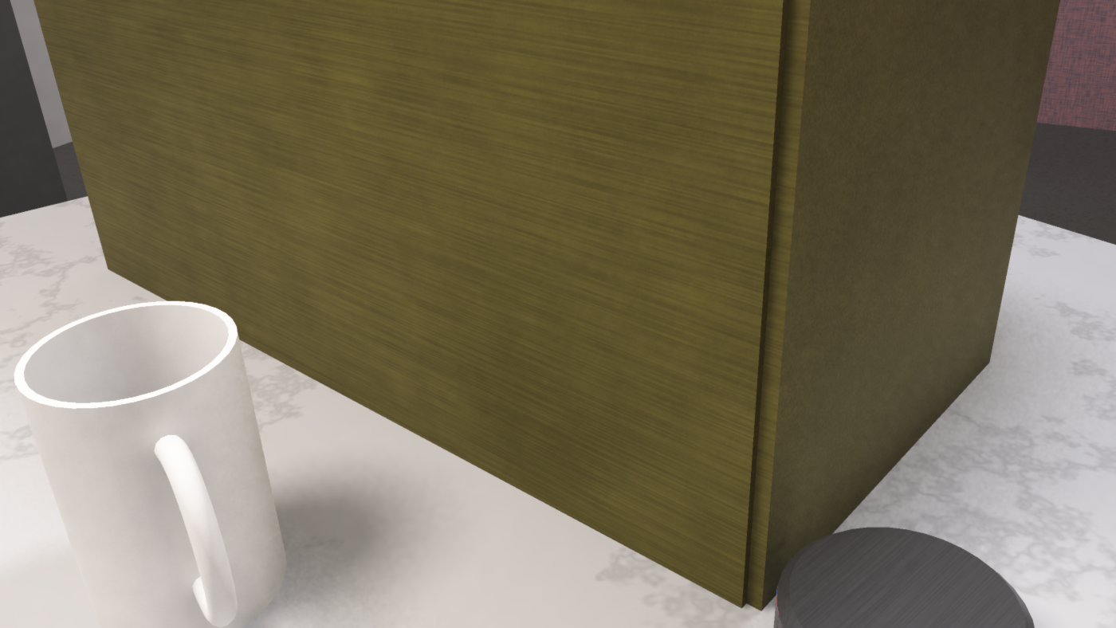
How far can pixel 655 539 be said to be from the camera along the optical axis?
41.1 cm

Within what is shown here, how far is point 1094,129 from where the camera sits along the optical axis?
303.8 centimetres

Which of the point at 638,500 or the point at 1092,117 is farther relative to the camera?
the point at 1092,117

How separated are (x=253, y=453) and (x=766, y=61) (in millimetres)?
235

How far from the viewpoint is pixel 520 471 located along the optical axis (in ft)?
1.496

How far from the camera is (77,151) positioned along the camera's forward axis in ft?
2.126

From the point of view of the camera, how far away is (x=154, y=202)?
0.602 metres

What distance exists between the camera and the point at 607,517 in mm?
426

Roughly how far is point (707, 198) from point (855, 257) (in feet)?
0.225

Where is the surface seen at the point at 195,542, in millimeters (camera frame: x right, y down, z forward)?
(-118, 74, 327)

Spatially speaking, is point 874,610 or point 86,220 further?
point 86,220

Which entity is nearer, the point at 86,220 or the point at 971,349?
the point at 971,349

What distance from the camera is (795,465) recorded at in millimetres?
373

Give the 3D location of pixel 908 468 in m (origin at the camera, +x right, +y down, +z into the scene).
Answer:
(0.162, 0.071, 0.465)

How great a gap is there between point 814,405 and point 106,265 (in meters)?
0.526

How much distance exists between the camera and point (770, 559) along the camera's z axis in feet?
1.252

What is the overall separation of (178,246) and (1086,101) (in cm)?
308.6
